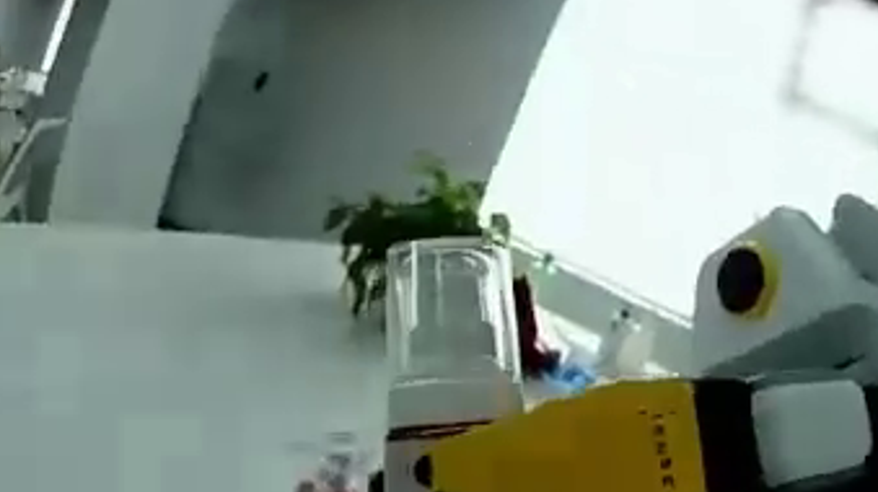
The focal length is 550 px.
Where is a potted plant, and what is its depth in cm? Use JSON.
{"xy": [420, 218], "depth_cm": 103.0}
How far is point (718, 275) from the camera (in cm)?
18.4
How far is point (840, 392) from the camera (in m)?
0.099
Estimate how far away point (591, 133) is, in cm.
236.9
